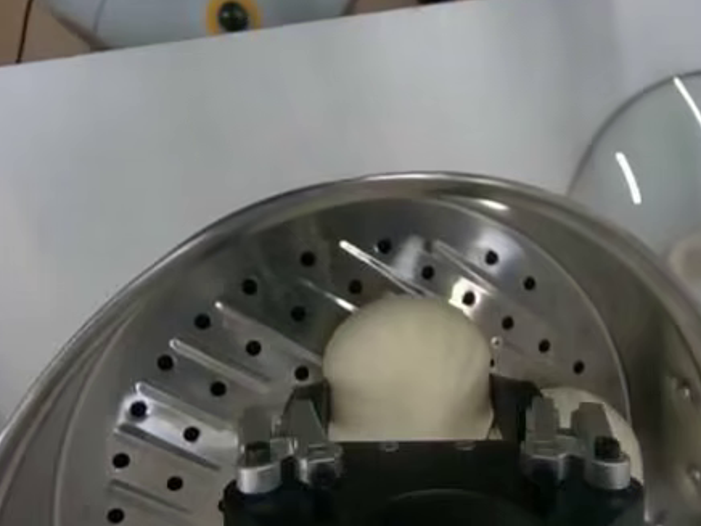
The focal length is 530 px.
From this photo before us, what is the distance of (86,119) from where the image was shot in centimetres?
35.8

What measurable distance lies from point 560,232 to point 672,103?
29.2 centimetres

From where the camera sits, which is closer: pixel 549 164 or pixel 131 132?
pixel 131 132

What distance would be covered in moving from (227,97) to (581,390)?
0.29 meters

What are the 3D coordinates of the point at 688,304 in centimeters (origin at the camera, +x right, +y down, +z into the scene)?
(13.1, 1.6, 19.4)

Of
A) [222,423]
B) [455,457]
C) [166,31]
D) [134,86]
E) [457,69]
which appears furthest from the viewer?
[166,31]

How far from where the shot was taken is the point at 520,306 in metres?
0.26

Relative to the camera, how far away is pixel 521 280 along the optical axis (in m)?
0.26

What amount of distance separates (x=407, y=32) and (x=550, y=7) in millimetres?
122

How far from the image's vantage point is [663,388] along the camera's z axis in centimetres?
24.6

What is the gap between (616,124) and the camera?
42.4 centimetres

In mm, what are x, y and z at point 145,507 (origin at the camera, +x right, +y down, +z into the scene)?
(-90, 107, 237)

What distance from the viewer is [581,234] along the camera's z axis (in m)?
0.20

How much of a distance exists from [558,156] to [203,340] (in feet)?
1.05

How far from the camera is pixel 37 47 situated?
1045 mm

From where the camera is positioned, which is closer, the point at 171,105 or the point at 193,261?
the point at 193,261

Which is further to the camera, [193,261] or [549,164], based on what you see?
[549,164]

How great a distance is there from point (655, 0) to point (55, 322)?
1.713 feet

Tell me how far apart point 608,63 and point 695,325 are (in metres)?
0.30

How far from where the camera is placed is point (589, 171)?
1.384 feet

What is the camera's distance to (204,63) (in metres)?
0.37

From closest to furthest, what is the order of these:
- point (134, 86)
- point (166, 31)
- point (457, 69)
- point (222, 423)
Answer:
point (222, 423) < point (134, 86) < point (457, 69) < point (166, 31)

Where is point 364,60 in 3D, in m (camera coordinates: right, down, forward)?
(0.011, -0.147, 0.387)
